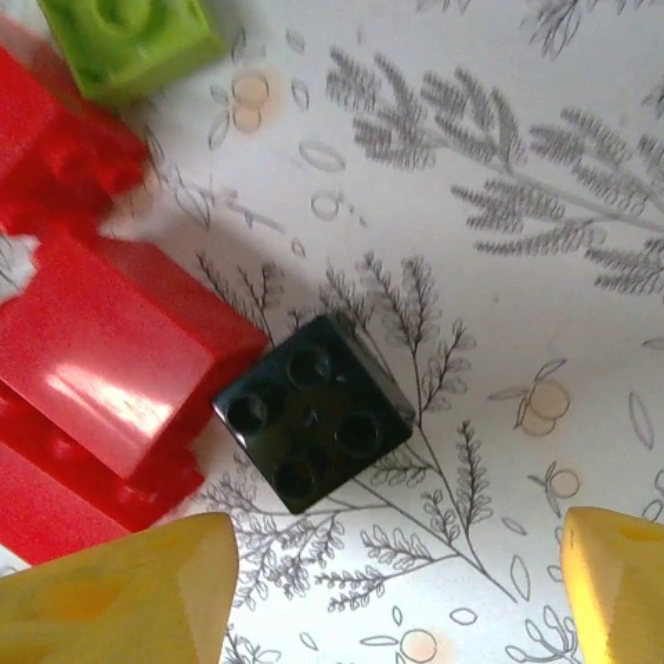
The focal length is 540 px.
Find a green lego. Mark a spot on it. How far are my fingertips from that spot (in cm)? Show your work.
Where the fingertips would meet: at (399, 537), depth ≈ 9.3 cm
Green lego: at (126, 47), depth ≈ 11.8 cm
Ahead = object depth - fingertip depth = 11.8 - 9.3 = 2.5 cm
Right of the fingertips ≈ -6.0 cm
Down from the fingertips ≈ -9.8 cm
Straight-line distance = √(ahead² + right² + down²) = √(2.5² + (-6.0)² + (-9.8)²) = 11.8 cm
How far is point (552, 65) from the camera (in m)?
0.12
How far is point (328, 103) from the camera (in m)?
0.12
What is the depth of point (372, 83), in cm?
12.3
